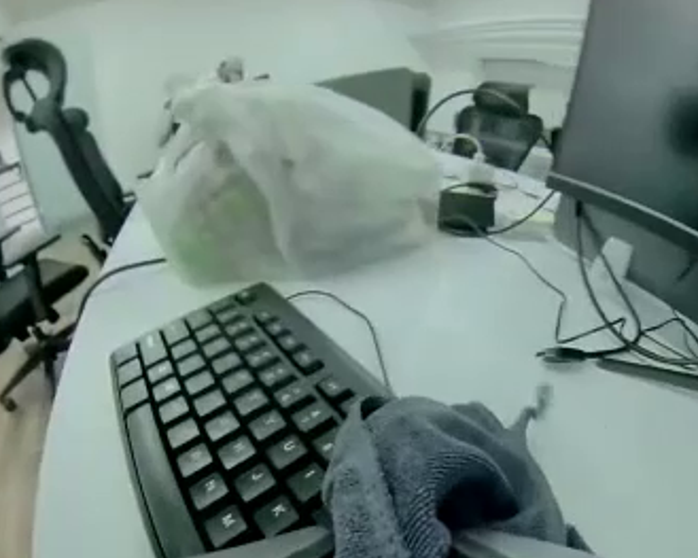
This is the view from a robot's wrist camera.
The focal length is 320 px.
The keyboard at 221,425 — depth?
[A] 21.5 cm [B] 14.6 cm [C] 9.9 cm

[B] 14.6 cm

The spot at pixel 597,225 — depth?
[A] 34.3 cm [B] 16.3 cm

[A] 34.3 cm

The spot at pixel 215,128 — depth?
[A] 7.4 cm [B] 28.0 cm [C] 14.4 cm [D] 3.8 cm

[B] 28.0 cm

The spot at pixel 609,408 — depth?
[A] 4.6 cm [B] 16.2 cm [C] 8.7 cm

[B] 16.2 cm

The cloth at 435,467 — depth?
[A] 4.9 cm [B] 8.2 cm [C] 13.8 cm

[B] 8.2 cm

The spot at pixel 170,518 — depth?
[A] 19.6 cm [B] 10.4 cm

[B] 10.4 cm

